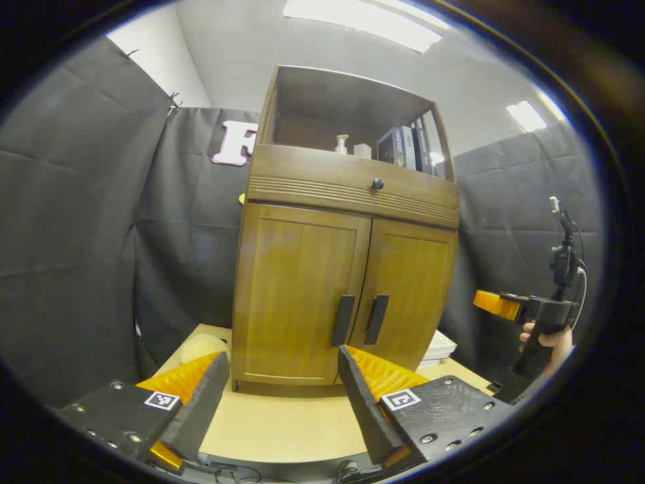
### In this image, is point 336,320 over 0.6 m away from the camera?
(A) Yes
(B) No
B

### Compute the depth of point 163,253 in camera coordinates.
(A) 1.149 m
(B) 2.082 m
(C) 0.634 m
C

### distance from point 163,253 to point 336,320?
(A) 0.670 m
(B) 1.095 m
A

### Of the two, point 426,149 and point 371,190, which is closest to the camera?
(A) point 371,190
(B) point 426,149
A

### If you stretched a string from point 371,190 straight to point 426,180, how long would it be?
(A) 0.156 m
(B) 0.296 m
A

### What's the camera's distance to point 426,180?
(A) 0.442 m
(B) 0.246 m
A

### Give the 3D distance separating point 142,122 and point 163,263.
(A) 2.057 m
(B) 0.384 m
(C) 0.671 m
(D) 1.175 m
C

